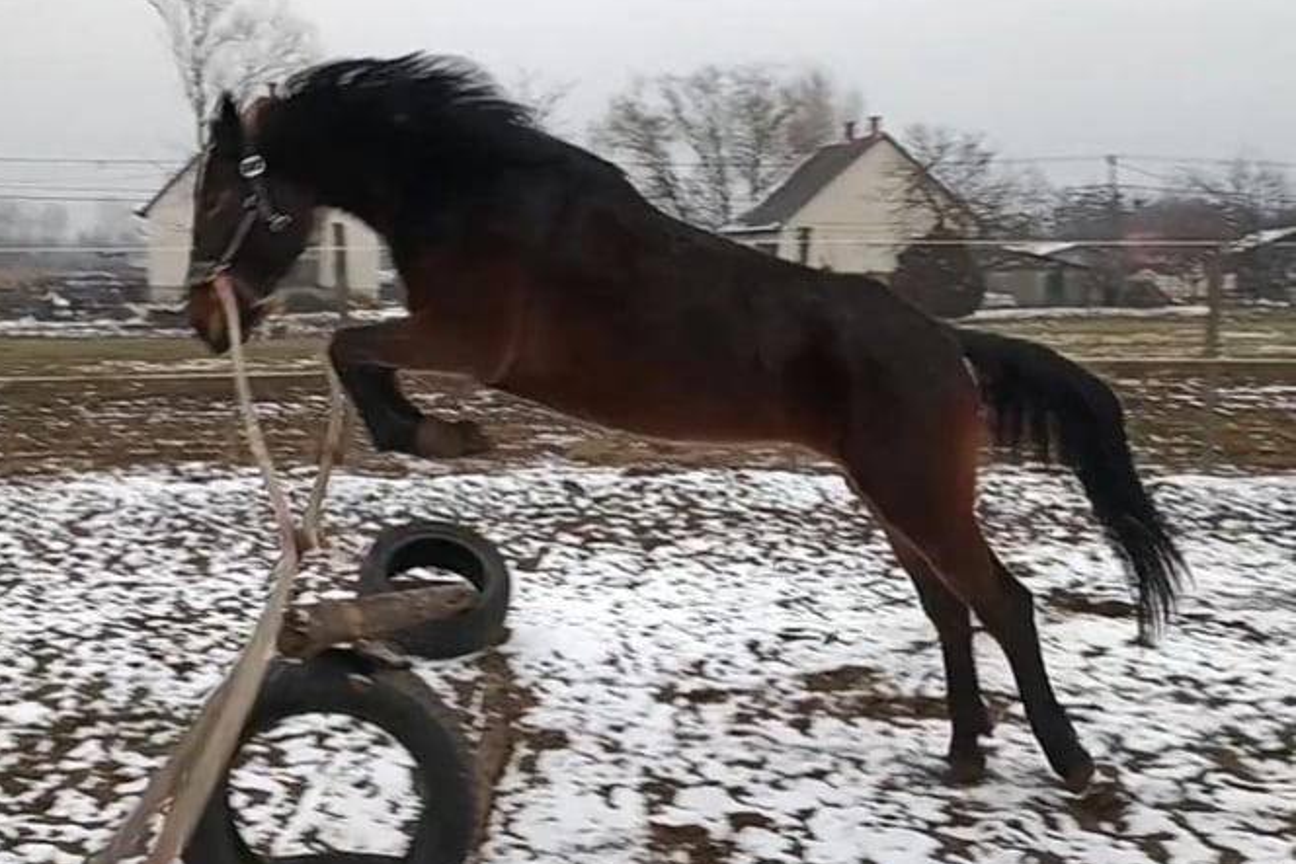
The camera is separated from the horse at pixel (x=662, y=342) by 12ft.
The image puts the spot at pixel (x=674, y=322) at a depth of 12ft.
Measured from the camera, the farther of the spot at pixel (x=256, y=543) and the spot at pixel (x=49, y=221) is the spot at pixel (x=256, y=543).
